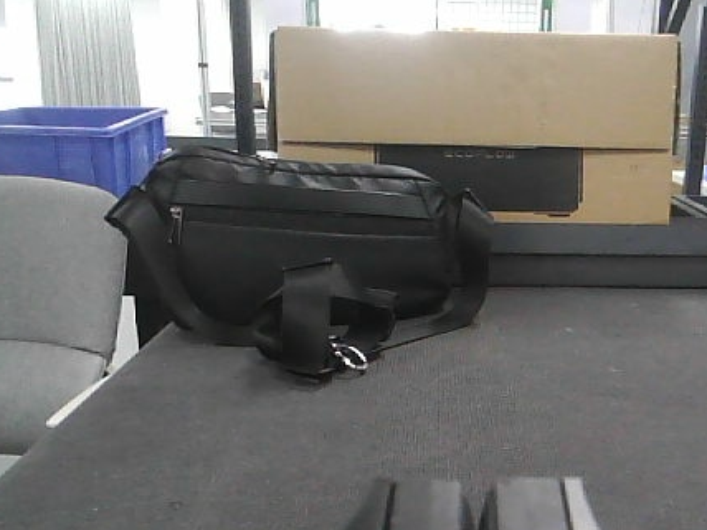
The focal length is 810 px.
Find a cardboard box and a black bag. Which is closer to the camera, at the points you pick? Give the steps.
Cardboard box: at (552, 123), depth ≈ 90.6 cm
Black bag: at (321, 278), depth ≈ 66.4 cm
Depths: 66.4 < 90.6
Closer to the camera: black bag
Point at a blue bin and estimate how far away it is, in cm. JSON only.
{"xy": [108, 147], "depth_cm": 140.4}
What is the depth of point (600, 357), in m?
0.707
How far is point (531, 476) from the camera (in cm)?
49.8
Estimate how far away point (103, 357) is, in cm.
113.0
